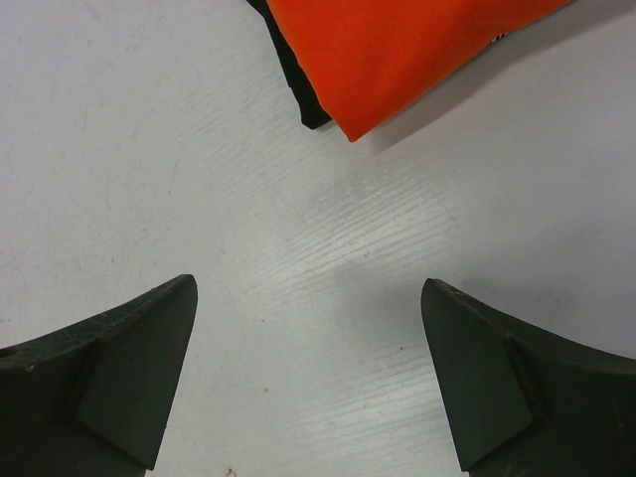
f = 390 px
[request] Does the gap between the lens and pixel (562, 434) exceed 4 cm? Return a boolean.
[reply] True
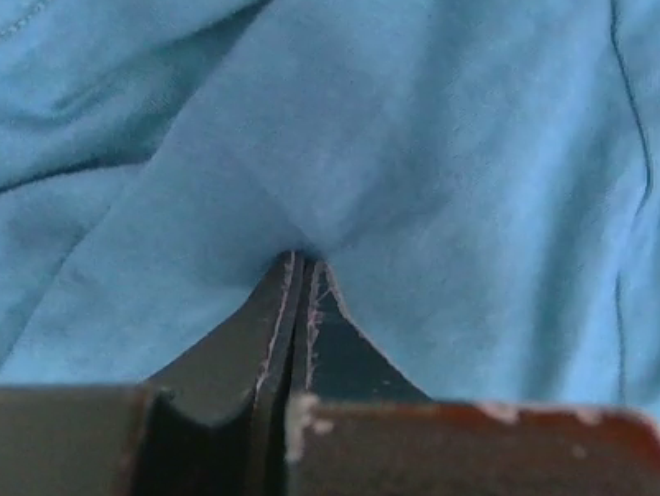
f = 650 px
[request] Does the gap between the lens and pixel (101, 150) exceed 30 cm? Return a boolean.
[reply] False
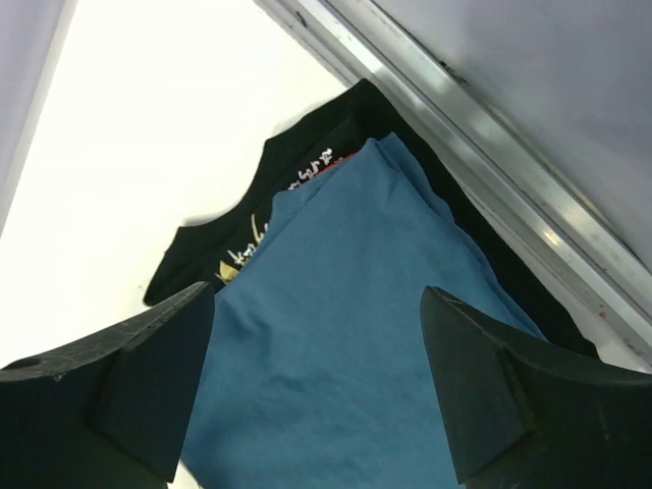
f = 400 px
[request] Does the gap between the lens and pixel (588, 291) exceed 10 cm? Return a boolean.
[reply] True
